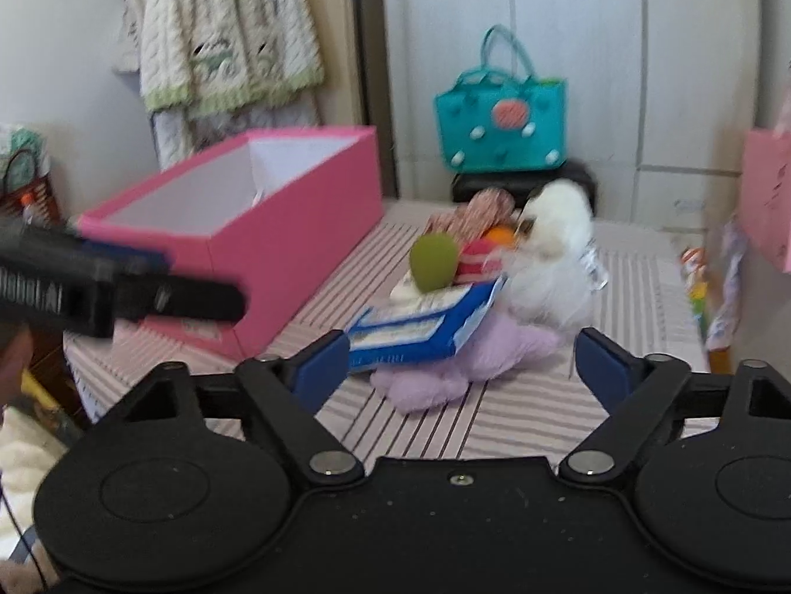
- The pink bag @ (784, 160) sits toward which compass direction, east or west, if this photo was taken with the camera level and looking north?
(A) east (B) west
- A
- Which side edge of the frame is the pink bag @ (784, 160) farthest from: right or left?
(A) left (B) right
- A
